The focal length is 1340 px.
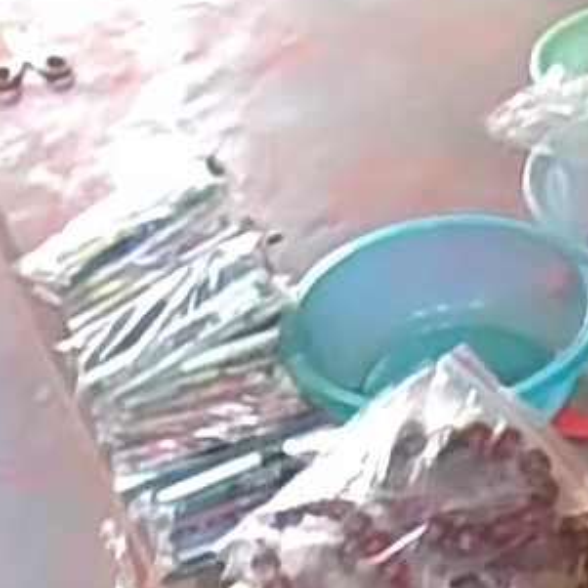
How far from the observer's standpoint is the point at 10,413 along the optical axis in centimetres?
136.2

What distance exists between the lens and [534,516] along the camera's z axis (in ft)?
2.065

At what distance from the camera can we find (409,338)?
103.5 centimetres

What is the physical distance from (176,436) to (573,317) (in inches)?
12.36

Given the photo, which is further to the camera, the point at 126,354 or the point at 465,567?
the point at 126,354

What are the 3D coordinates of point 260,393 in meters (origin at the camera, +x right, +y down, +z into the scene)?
(-0.023, 0.070, 0.947)

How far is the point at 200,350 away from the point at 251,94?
0.525m

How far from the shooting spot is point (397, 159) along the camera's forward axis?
4.444 feet

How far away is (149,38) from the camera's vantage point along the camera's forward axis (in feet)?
5.215

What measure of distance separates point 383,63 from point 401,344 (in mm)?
472

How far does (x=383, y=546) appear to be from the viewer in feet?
2.081

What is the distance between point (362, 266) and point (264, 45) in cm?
59.1

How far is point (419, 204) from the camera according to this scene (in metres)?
1.372

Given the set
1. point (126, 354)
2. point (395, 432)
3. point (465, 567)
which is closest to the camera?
point (465, 567)

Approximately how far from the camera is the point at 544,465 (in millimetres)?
653

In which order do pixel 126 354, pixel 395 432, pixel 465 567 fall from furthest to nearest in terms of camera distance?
pixel 126 354, pixel 395 432, pixel 465 567

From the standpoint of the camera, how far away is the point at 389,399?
2.292 feet

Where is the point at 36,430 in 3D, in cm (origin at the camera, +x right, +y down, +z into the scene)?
(-24.9, 13.4, 133.2)

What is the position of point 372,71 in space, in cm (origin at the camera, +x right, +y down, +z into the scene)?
(8.2, -23.0, 141.1)

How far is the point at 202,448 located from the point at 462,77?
0.610 meters

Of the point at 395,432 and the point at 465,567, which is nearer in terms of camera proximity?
the point at 465,567

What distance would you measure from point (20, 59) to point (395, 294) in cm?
74.1
